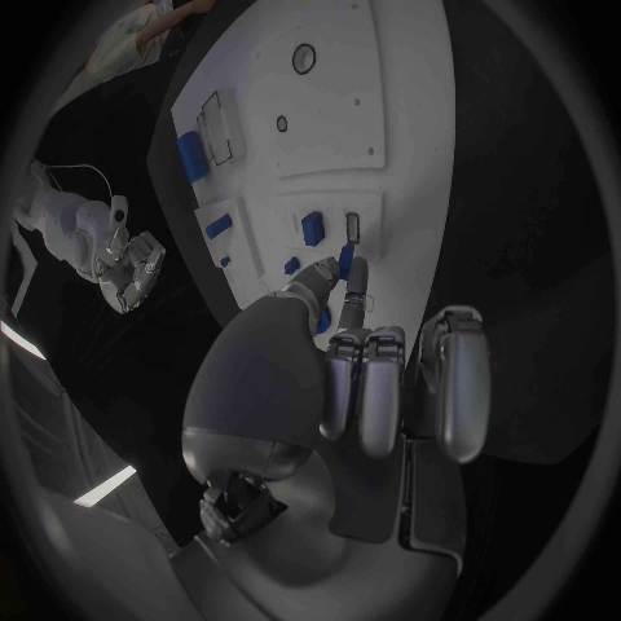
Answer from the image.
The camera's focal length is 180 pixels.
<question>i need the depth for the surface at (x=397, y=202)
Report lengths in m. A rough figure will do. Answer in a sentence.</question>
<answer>The surface at (x=397, y=202) lies at roughly 0.12 m from the camera.</answer>
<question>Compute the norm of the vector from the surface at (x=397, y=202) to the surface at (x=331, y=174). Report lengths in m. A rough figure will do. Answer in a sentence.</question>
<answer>The Euclidean distance from the surface at (x=397, y=202) to the surface at (x=331, y=174) measures 0.06 m.</answer>
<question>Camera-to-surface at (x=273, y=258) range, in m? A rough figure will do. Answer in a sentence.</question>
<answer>In this image, the depth of the surface at (x=273, y=258) is roughly 0.24 m.</answer>
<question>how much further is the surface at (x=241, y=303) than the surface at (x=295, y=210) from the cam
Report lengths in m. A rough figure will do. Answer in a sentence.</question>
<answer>Relative to the surface at (x=295, y=210), the surface at (x=241, y=303) is further back by 0.23 m.</answer>
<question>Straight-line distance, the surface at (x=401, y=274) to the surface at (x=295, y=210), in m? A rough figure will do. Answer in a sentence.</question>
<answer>Taking depth into account, the surface at (x=401, y=274) and the surface at (x=295, y=210) are 0.12 m apart.</answer>
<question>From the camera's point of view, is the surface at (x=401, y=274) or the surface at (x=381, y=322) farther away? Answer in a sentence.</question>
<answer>Out of the surface at (x=381, y=322) and the surface at (x=401, y=274), the one further from the camera is the surface at (x=381, y=322).</answer>
